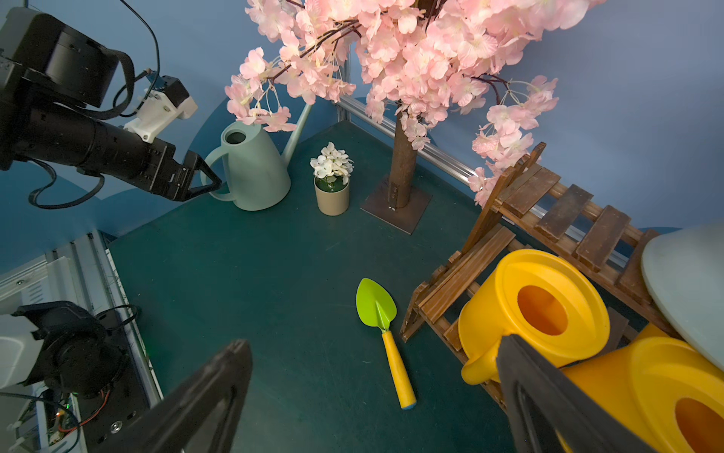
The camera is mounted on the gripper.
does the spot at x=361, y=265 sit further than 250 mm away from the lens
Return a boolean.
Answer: True
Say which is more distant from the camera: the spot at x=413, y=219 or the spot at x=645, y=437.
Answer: The spot at x=413, y=219
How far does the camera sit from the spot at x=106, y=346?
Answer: 390 mm
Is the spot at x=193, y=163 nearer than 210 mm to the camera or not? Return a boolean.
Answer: False
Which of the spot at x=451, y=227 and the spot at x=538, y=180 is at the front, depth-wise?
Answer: The spot at x=538, y=180
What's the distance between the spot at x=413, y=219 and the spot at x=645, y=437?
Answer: 482 mm
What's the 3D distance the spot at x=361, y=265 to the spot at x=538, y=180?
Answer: 354 mm
